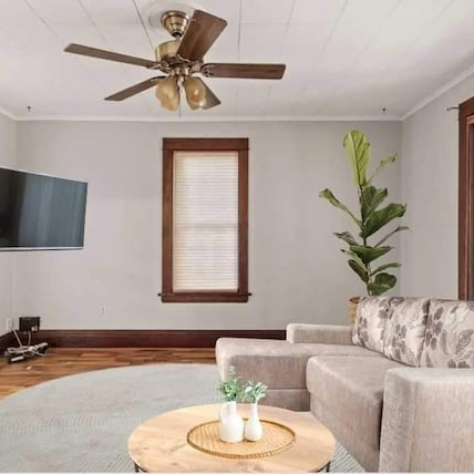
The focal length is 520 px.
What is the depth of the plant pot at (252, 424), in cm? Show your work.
Opposite edges: (255, 402), (253, 441)
Real size: about 15.6 cm
Apparent size = sqrt((255 - 253)^2 + (441 - 402)^2) = 39 px
Distance from the camera = focal length * real size / apparent size = 520 * 15.6 / 39 = 208.0 cm
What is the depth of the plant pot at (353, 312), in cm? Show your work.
Opposite edges: (357, 296), (350, 324)
Real size: about 24.9 cm
Apparent size = sqrt((357 - 350)^2 + (324 - 296)^2) = 29 px
Distance from the camera = focal length * real size / apparent size = 520 * 24.9 / 29 = 446.5 cm
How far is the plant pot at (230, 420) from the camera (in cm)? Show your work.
Opposite edges: (231, 401), (231, 443)
Real size: about 16.9 cm
Apparent size = 443 - 401 = 42 px
Distance from the camera = focal length * real size / apparent size = 520 * 16.9 / 42 = 209.2 cm
